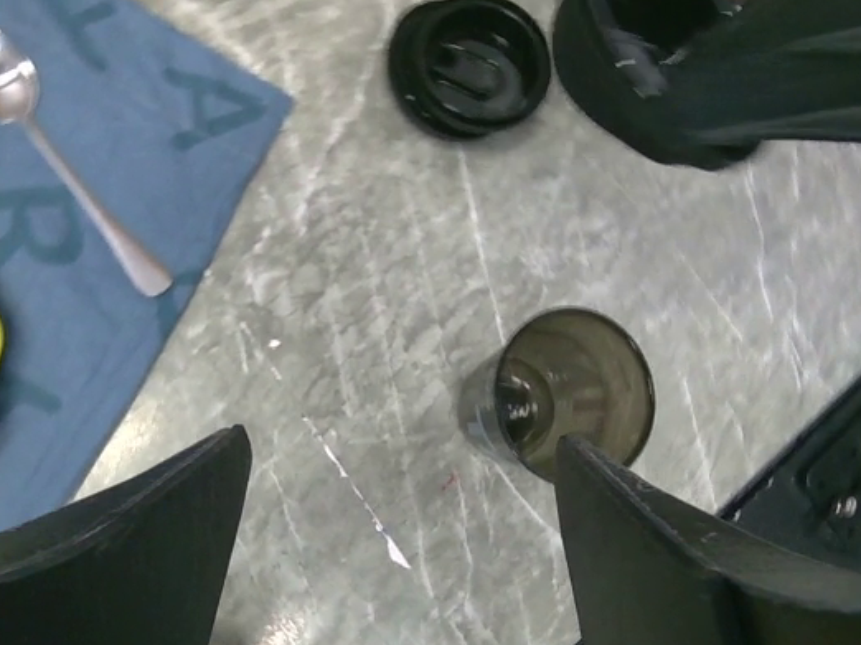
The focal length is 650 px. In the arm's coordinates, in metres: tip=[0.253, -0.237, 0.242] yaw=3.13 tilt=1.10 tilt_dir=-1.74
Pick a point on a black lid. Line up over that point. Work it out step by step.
Black lid: pixel (469, 66)
Going straight down, the gripper lands at: (295, 478)
Offset right in the image ≈ 0.089 m
Offset up in the image ≈ 0.253 m
Image right, in the arm's axes = (cos(yaw), sin(yaw)) = (cos(3.13), sin(3.13)) = (-1.000, 0.012)
Image up, in the arm's axes = (-sin(yaw), cos(yaw)) = (-0.012, -1.000)
Move = offset right × image right + offset up × image up = 0.089 × (-1.000, 0.012) + 0.253 × (-0.012, -1.000) = (-0.092, -0.252) m
New position = tip + move = (0.253, -0.237) + (-0.092, -0.252) = (0.161, -0.489) m
Length of the move = √((-0.092)² + (-0.252)²) = 0.268 m
Lined up already (within 0.02 m)? 0.268 ≥ 0.02, so no
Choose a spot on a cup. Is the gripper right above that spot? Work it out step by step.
Cup: pixel (571, 375)
Going straight down, the gripper lands at: (295, 478)
Offset right in the image ≈ 0.148 m
Offset up in the image ≈ 0.061 m
Image right, in the arm's axes = (cos(yaw), sin(yaw)) = (cos(3.13), sin(3.13)) = (-1.000, 0.012)
Image up, in the arm's axes = (-sin(yaw), cos(yaw)) = (-0.012, -1.000)
Move = offset right × image right + offset up × image up = 0.148 × (-1.000, 0.012) + 0.061 × (-0.012, -1.000) = (-0.149, -0.059) m
New position = tip + move = (0.253, -0.237) + (-0.149, -0.059) = (0.104, -0.296) m
Length of the move = √((-0.149)² + (-0.059)²) = 0.160 m
Lined up (within 0.02 m)? 0.160 ≥ 0.02, so no
